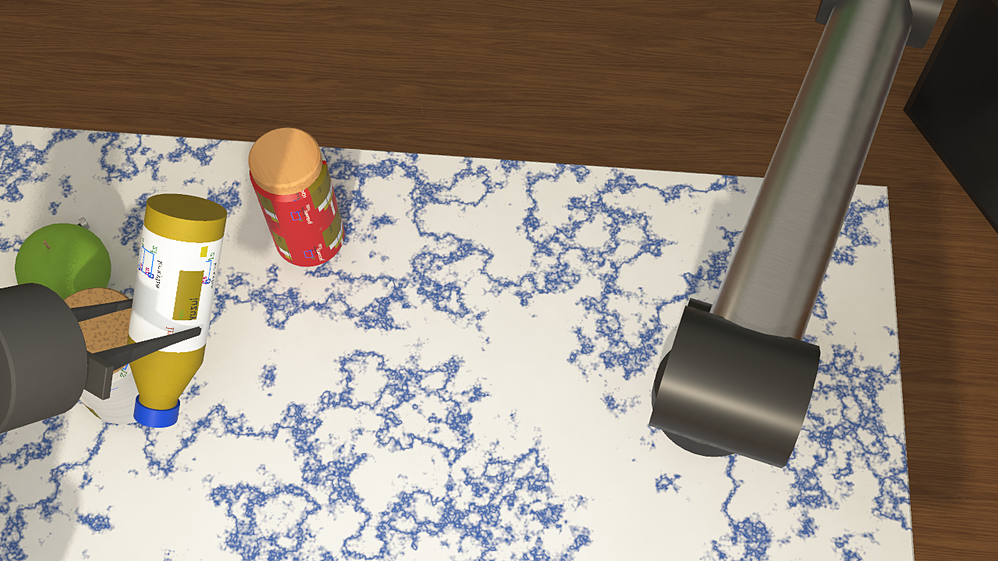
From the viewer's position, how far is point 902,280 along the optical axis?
1.75 metres

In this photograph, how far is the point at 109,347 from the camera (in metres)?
0.91

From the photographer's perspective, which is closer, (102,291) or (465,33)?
(102,291)

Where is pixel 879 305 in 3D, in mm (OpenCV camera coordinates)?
(341, 22, 1034)

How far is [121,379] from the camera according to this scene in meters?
0.92

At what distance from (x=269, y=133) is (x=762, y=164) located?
3.561 feet

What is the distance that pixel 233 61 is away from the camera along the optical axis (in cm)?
196.5

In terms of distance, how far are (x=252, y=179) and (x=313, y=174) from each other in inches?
2.21

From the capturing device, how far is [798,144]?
0.77m

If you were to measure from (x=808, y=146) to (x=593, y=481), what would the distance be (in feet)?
1.15

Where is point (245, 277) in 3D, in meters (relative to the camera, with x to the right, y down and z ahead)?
(-0.232, -0.002, 1.056)

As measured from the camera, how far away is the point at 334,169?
110.9cm

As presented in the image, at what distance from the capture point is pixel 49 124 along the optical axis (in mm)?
1910

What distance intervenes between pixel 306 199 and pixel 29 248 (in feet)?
0.82

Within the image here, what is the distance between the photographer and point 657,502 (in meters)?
0.95

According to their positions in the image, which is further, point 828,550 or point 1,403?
point 828,550

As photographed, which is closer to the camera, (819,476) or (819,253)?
(819,253)
